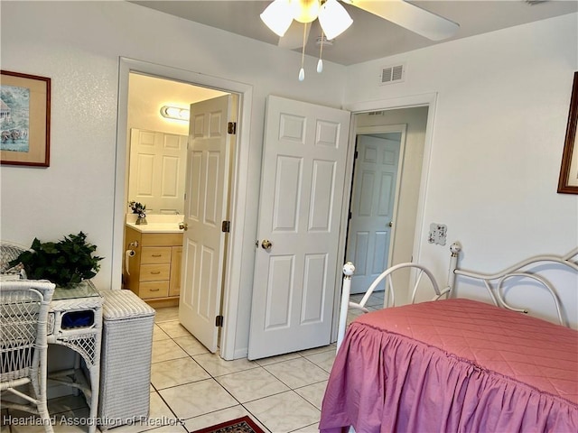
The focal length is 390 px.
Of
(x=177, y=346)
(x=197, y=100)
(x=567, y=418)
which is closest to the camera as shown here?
(x=567, y=418)

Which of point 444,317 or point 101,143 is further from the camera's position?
point 101,143

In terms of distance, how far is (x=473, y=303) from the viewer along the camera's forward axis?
2125 mm

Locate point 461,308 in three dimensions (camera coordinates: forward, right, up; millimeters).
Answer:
(2008, 877, -468)

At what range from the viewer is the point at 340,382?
5.76ft

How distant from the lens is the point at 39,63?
81.7 inches

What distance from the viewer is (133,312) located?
6.85 feet

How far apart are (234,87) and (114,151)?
921 millimetres

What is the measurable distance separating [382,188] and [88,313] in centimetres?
374

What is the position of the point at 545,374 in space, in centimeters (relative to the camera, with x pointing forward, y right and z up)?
(133, 86, -53)

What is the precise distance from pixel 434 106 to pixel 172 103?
2742mm

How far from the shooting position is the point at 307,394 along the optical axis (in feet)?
8.43

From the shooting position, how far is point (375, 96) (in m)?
3.05

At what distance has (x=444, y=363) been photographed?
1.44 meters

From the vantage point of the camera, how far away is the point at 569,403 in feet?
3.88

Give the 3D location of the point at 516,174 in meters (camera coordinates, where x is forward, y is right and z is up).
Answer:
(2.22, 1.28, 0.24)

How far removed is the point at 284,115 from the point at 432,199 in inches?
46.5

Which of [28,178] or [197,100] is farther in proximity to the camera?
[197,100]

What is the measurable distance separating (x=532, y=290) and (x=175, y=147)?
11.5 ft

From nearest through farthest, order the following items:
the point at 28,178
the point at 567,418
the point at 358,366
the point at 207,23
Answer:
the point at 567,418 → the point at 358,366 → the point at 28,178 → the point at 207,23

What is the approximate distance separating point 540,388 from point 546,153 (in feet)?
4.44

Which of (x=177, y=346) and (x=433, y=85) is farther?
(x=177, y=346)

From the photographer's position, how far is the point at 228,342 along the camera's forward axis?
9.68ft
